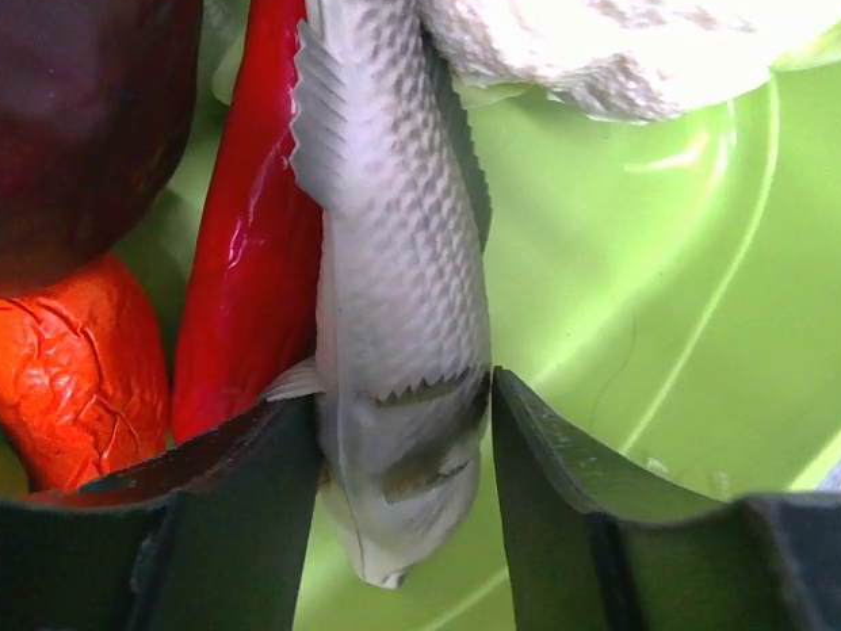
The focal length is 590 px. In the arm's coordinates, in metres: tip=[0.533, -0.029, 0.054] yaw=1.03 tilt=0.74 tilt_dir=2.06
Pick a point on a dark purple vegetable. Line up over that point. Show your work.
Dark purple vegetable: pixel (30, 76)
Going straight down, the gripper lands at: (409, 378)
Gap right in the picture ≈ -0.067 m
Gap up in the picture ≈ 0.065 m
Picture right, in the arm's axes = (cos(yaw), sin(yaw)) = (cos(1.03), sin(1.03)) = (0.515, 0.857)
Picture up, in the arm's axes = (-sin(yaw), cos(yaw)) = (-0.857, 0.515)
Move = gap right * picture right + gap up * picture up = -0.067 * (0.515, 0.857) + 0.065 * (-0.857, 0.515) = (-0.090, -0.024) m
Target = tip + move = (0.533, -0.029) + (-0.090, -0.024) = (0.443, -0.053) m
Length of the move = sqrt((-0.090)^2 + (-0.024)^2) = 0.093 m
Lined up to begin with (within 0.02 m)? 0.093 >= 0.02, so no
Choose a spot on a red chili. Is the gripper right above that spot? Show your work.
Red chili: pixel (253, 285)
Going straight down, the gripper lands at: (409, 378)
Gap right in the picture ≈ -0.037 m
Gap up in the picture ≈ 0.029 m
Picture right, in the arm's axes = (cos(yaw), sin(yaw)) = (cos(1.03), sin(1.03)) = (0.515, 0.857)
Picture up, in the arm's axes = (-sin(yaw), cos(yaw)) = (-0.857, 0.515)
Move = gap right * picture right + gap up * picture up = -0.037 * (0.515, 0.857) + 0.029 * (-0.857, 0.515) = (-0.044, -0.017) m
Target = tip + move = (0.533, -0.029) + (-0.044, -0.017) = (0.489, -0.046) m
Length of the move = sqrt((-0.044)^2 + (-0.017)^2) = 0.047 m
Lined up (within 0.02 m)? 0.047 >= 0.02, so no
